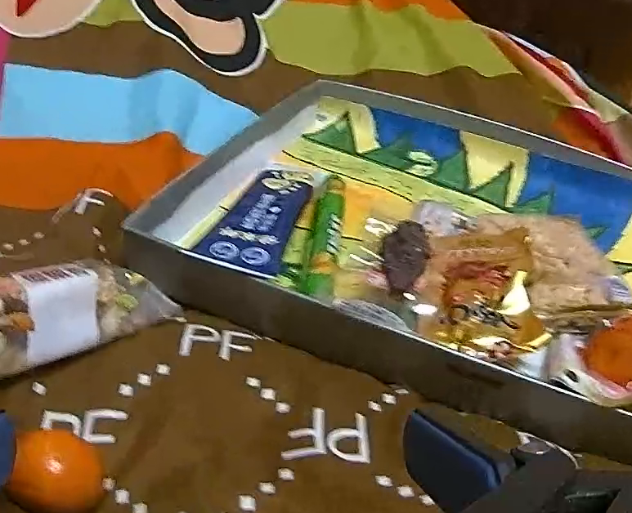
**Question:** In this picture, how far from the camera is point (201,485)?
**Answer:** I'd estimate 190 mm.

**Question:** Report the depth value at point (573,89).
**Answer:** Roughly 538 mm from the viewpoint.

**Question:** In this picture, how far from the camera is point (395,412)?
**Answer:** 240 mm or so.

